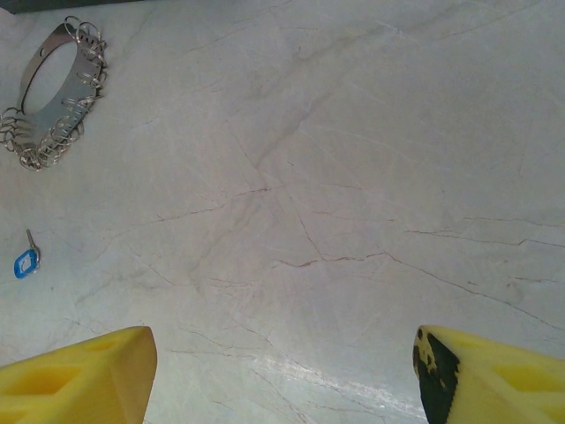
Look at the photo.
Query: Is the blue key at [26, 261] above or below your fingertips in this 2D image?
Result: above
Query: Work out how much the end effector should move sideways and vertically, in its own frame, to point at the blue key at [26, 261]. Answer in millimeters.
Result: left by 275 millimetres, down by 139 millimetres
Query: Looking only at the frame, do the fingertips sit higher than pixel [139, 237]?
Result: no
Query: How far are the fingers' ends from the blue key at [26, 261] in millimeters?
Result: approx. 392 millimetres
